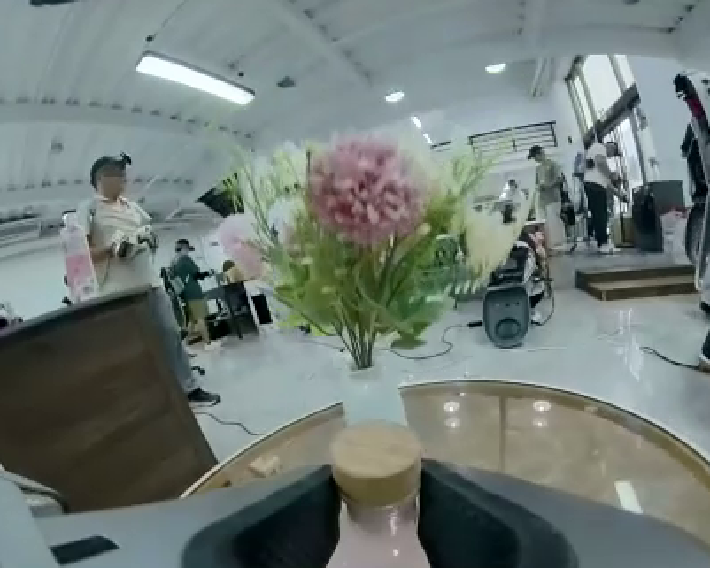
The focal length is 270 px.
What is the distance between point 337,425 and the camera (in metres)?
0.394

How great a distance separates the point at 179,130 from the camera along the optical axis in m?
2.668

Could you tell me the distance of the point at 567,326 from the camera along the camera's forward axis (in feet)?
4.760

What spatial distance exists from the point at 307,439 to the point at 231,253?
0.306m

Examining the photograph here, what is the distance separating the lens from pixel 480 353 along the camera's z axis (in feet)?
4.695

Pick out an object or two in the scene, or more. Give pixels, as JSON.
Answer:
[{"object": "small container", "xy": [365, 563]}]

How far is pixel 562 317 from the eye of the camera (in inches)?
63.98

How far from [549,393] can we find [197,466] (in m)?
0.836

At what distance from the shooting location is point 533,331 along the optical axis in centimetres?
151.8

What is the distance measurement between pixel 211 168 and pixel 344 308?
4.772m

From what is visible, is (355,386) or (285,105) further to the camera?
(285,105)

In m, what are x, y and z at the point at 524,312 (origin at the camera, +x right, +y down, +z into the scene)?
(1.050, 0.149, 1.455)

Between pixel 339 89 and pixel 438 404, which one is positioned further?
pixel 339 89

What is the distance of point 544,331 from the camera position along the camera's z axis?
1.473 metres

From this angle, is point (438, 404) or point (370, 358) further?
point (438, 404)

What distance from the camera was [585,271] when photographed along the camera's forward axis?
2129 mm

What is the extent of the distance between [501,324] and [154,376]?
5.607ft

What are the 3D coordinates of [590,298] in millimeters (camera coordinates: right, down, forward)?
(2095, 49, 1878)
